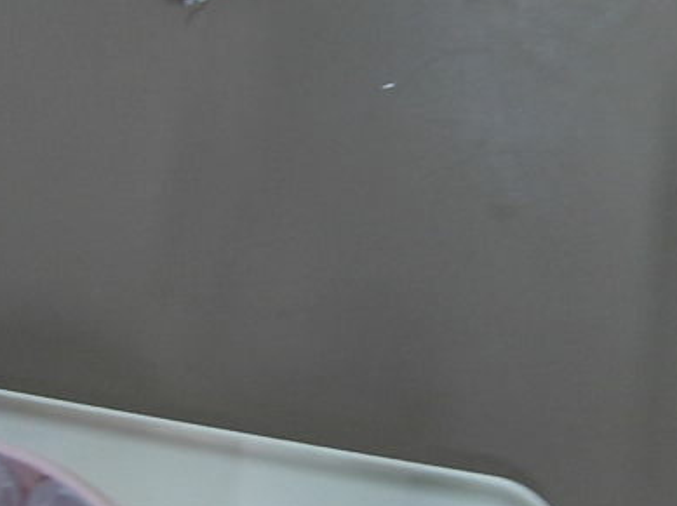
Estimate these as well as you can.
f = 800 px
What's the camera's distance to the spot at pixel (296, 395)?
approximately 36.9 cm
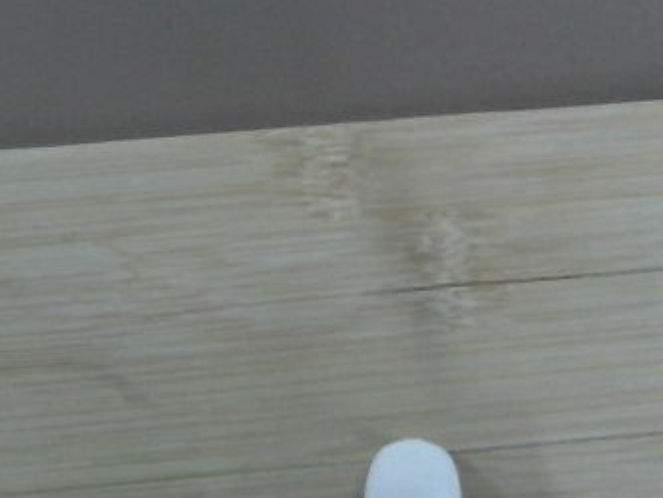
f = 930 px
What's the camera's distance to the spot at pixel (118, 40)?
approximately 19.8 cm
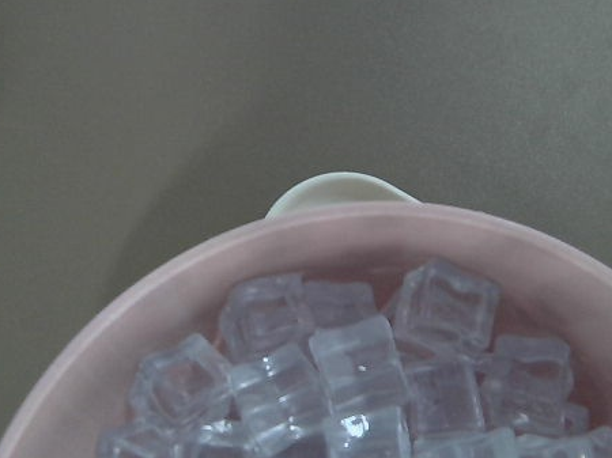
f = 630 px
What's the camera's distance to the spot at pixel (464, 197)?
approximately 26.1 cm
